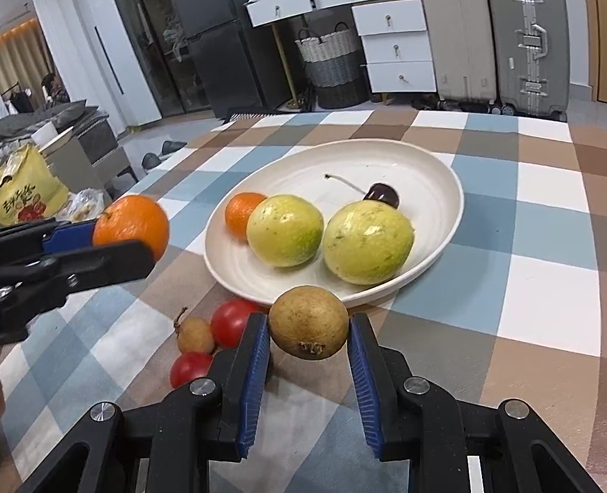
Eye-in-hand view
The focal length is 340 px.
### Could you estimate how far the small brown longan at [196, 336] is from the camera? Roughly is fine. Tell me briefly.
I'd say 19cm.

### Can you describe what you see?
A gripper holds a round brown fruit above a table where more fruit sits on and beside a white plate, while another gripper at the left holds an orange fruit.

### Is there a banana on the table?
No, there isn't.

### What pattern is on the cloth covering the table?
A checked pattern.

### distance the small brown longan at [196, 336] and the plate at [451, 186]
Roughly is fine. Tell me briefly.
20cm or so.

